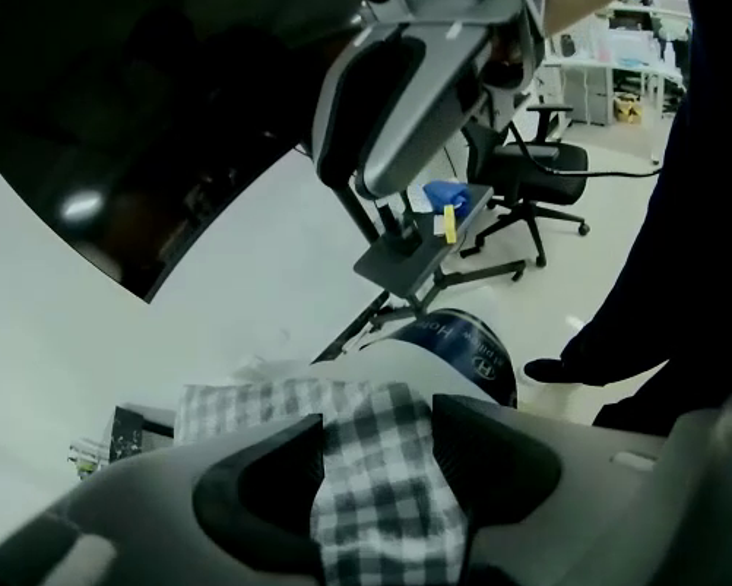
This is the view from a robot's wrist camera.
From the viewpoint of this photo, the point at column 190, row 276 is 68.7 centimeters away.
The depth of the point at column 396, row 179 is 9.1 centimeters.
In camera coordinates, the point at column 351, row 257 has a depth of 104.3 centimeters.
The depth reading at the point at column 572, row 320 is 76.2 centimeters.
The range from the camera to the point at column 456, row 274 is 105.9 centimeters.
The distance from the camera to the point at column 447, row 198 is 57.9 centimeters.
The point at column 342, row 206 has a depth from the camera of 90.5 centimeters.
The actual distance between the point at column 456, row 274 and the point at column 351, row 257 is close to 53.1 centimeters.
